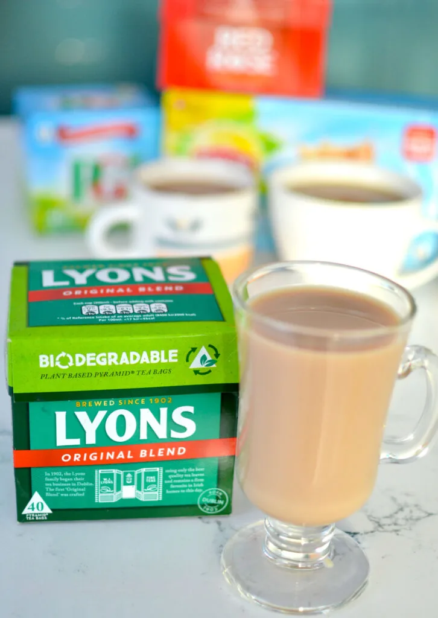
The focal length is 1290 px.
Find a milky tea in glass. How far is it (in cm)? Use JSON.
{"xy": [314, 403], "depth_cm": 59.5}
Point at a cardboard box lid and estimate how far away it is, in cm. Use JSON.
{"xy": [118, 326], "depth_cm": 64.4}
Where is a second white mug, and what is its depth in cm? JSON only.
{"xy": [180, 210], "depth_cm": 88.2}
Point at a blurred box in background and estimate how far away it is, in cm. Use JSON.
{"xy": [82, 148], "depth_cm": 99.5}
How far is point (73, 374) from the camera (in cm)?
63.7
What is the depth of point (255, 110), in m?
0.960
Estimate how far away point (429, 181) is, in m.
0.960
